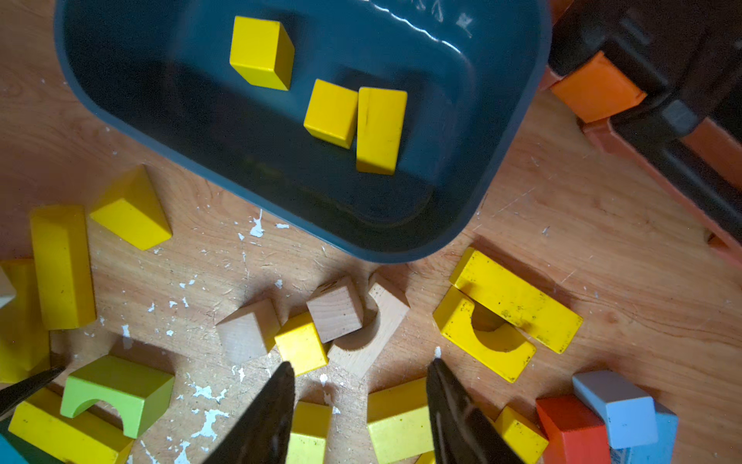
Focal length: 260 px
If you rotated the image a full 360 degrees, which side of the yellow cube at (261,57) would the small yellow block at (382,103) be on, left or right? right
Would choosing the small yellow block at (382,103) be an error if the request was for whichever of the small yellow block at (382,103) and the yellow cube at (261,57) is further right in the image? no
